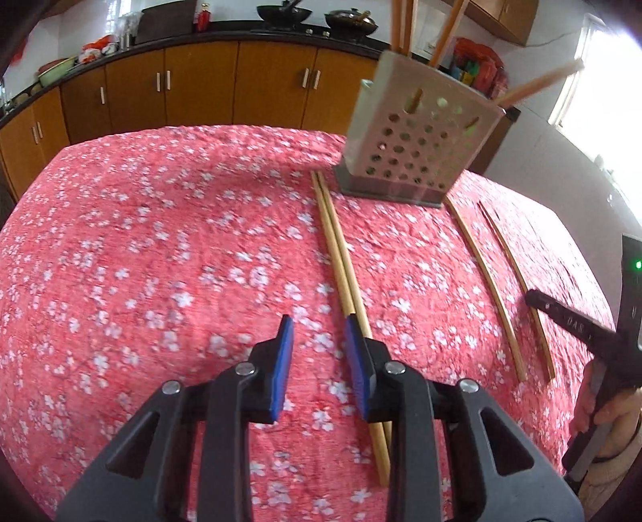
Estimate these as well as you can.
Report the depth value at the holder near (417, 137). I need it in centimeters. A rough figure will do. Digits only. 18
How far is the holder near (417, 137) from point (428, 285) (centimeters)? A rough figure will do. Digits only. 13
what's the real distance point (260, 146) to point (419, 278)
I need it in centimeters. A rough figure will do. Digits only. 22
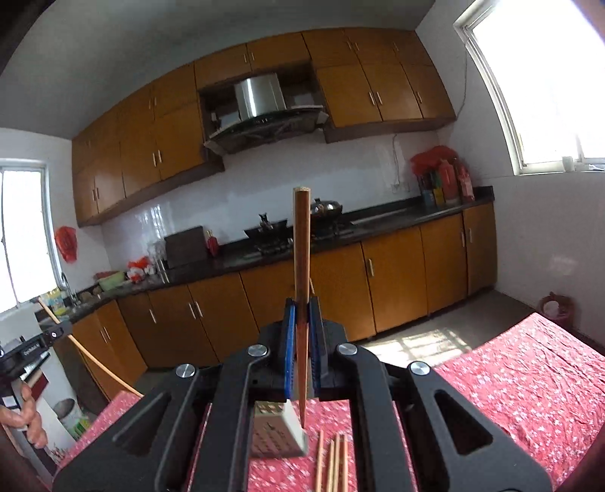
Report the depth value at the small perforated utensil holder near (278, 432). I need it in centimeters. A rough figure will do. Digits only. 25
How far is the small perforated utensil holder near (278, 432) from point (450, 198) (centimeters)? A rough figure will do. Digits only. 188
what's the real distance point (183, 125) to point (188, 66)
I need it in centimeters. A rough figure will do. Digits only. 59
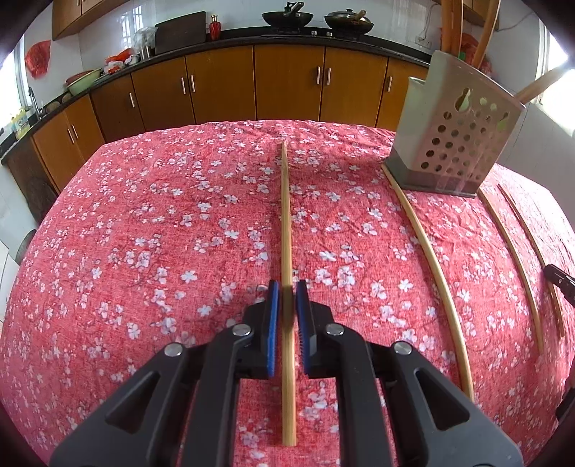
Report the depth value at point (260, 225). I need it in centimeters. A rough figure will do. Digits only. 16
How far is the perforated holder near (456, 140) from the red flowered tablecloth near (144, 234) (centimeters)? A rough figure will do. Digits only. 29
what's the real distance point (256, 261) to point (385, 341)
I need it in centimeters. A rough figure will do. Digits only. 10
